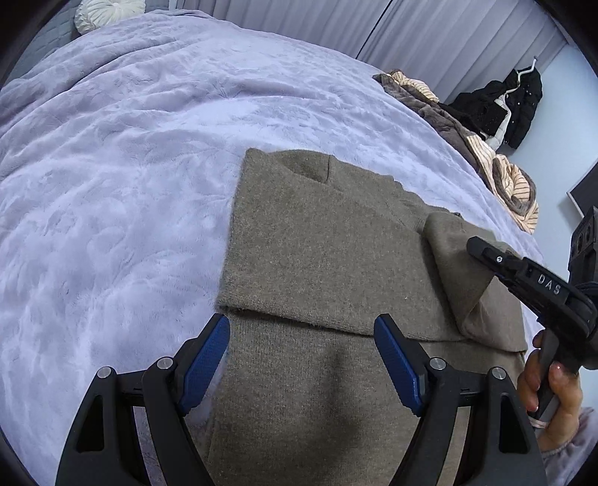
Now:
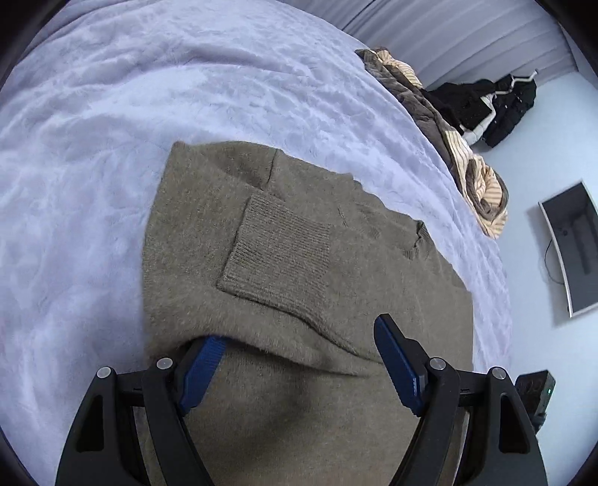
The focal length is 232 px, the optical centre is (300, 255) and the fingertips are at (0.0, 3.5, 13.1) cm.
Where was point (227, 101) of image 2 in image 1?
[280, 123]
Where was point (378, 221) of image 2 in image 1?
[420, 212]
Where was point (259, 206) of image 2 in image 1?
[324, 195]
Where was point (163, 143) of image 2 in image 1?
[236, 151]
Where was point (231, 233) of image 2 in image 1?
[304, 214]
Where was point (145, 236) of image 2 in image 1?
[233, 215]
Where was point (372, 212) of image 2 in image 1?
[414, 205]
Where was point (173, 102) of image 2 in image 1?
[236, 124]
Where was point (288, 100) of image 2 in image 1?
[328, 121]
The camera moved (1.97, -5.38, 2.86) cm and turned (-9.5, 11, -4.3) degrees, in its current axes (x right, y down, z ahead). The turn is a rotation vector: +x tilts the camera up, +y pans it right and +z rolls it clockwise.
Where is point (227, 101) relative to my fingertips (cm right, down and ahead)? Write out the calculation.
In image 1: (280, 123)
Lens distortion: too large to triangulate
Estimated depth ≈ 20.0 cm
Right of the camera ≈ -7.9 cm
Down from the camera ≈ -16.5 cm
Offset = (right, down, depth) - fingertips = (-7.9, -16.5, 20.0) - (0.0, 3.5, 13.1) = (-7.9, -20.0, 6.9) cm
Is that point where the fingertips would close? no
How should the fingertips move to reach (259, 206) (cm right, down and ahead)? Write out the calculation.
In image 1: (324, 195)
Lens distortion: small
Without the rotation = (324, 195) rotated by (9.5, -11, 4.3) degrees = (286, 152)
Disparity in y = 152 - 206 = -54 px
Pixels from centre = 152 - 255 = -103 px
Depth = (focal length × move down - pixels from centre × move ahead) / disparity = (232 × (-5.38) - (-103) × 2.86) / (-54) = (-1248.16 - (-294.58)) / (-54) = -953.58 / (-54) = 17.7 cm
Right of the camera ≈ -3.2 cm
Down from the camera ≈ -3.9 cm
Offset = (right, down, depth) - fingertips = (-3.2, -3.9, 17.7) - (0.0, 3.5, 13.1) = (-3.2, -7.4, 4.6) cm
Is that point where the fingertips would close? no
